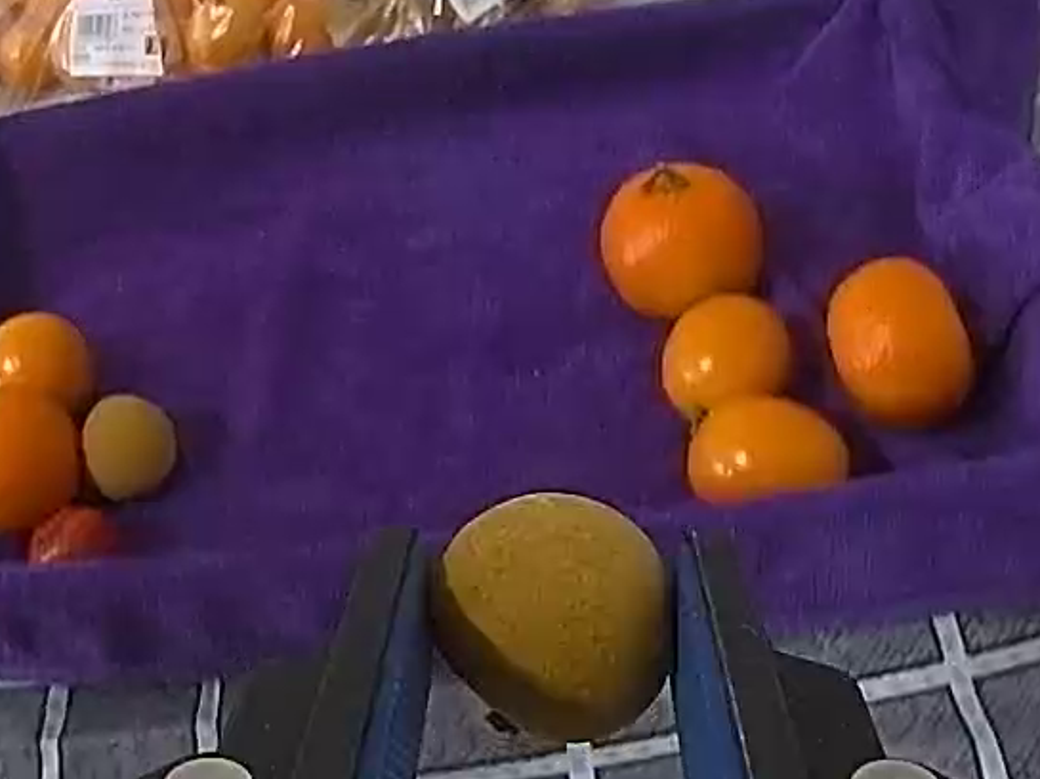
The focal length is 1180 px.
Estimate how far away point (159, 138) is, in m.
0.39
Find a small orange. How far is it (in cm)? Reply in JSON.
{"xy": [894, 333], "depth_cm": 26.1}
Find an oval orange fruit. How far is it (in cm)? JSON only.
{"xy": [756, 445], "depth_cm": 25.4}
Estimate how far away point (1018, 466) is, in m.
0.23
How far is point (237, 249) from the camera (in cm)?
37.3
